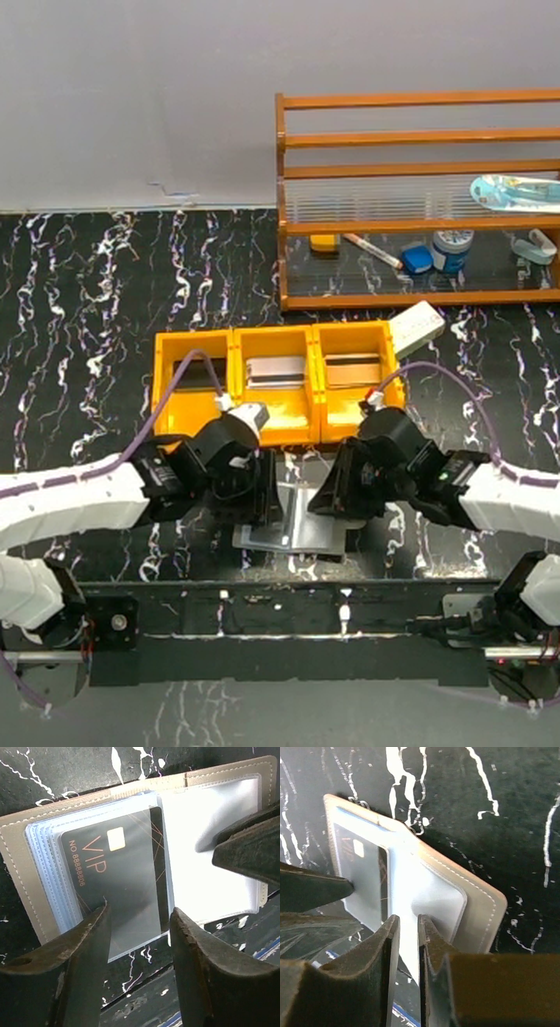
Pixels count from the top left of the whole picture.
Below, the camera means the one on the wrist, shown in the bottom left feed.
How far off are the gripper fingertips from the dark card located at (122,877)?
Roughly 21 mm.
